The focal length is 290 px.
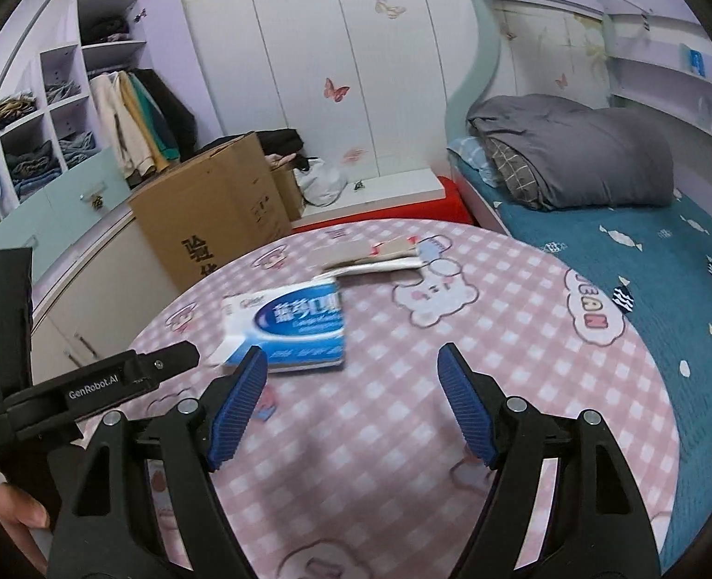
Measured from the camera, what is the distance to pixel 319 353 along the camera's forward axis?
21.0 cm

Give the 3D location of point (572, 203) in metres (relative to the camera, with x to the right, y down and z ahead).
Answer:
(0.707, -0.268, 0.703)

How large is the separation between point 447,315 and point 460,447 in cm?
10.9

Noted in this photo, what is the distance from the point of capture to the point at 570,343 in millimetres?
166

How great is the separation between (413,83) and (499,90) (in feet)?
1.445

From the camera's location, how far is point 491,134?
88.6cm

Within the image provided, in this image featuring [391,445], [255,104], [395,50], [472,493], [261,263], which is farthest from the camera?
[255,104]

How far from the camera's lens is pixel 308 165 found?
1.219 metres

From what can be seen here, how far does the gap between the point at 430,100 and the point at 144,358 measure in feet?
4.748

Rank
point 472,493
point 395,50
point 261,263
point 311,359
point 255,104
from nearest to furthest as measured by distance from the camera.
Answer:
point 472,493 < point 311,359 < point 261,263 < point 395,50 < point 255,104

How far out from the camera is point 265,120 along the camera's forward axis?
119.9cm

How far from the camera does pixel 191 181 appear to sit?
0.702 m

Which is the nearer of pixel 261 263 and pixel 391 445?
pixel 391 445

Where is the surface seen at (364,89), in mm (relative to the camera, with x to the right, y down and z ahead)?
(41, -935, 1103)

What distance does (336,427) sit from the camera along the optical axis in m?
0.175

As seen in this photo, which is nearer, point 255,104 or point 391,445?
point 391,445

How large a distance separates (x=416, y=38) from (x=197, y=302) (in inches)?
54.58

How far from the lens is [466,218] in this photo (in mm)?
1134

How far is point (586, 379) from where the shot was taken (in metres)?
0.142

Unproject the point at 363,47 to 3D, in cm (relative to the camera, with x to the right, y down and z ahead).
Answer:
(3.9, -109.9, 95.9)

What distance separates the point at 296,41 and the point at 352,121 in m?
0.509

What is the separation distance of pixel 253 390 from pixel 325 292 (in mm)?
144
